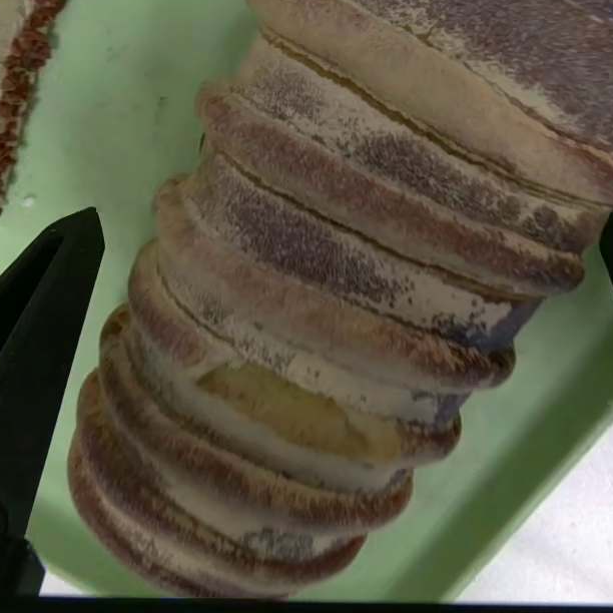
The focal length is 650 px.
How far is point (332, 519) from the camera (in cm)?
10.8
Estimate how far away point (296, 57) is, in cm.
9.3
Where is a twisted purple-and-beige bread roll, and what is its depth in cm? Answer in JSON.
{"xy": [486, 18], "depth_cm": 8.3}
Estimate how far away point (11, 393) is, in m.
0.080
